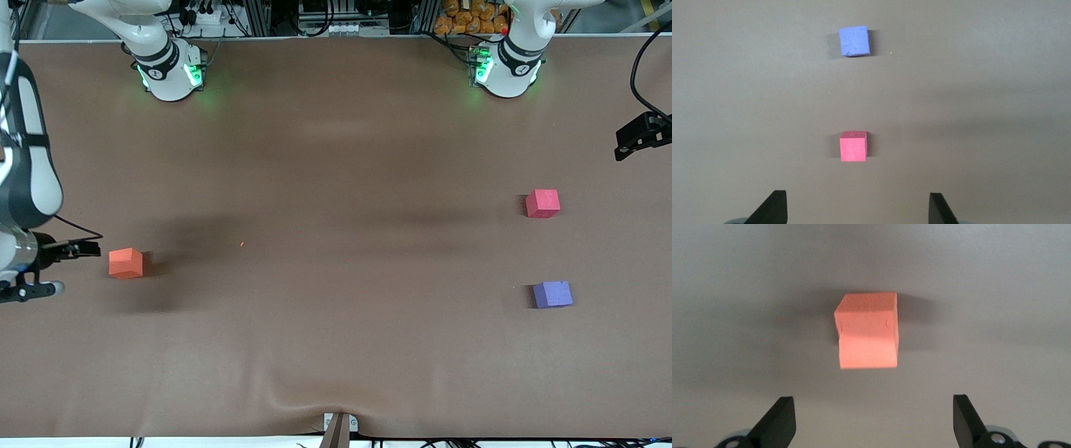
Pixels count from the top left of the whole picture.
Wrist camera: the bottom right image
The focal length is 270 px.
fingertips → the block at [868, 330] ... 0.111 m
